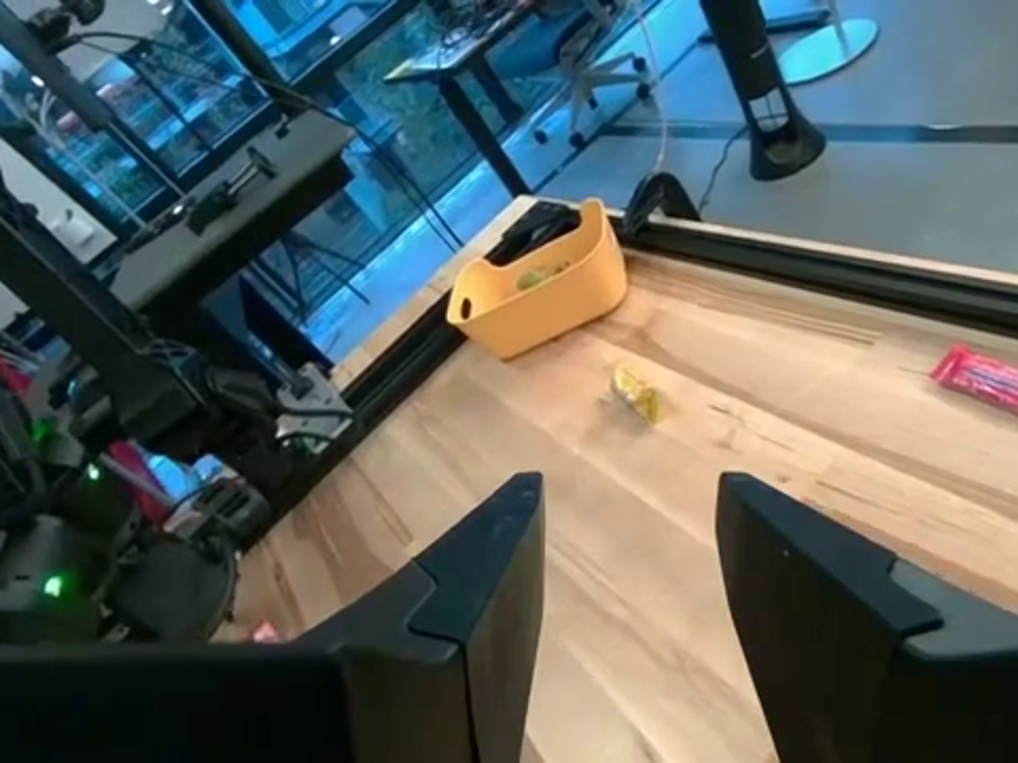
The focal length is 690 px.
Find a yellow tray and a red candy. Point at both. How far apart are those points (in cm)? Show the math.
Yellow tray: pixel (507, 316), depth: about 57.0 cm
Red candy: pixel (970, 371), depth: about 35.4 cm
Difference in the image plane: about 26.4 cm
Depth difference = 57.0 - 35.4 = 21.6 cm
Distance = sqrt(difference in the image plane^2 + depth difference^2) = sqrt(26.4^2 + 21.6^2) = 34.1 cm
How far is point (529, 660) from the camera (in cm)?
8.8
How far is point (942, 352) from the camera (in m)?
0.376
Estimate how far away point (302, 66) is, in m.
3.279
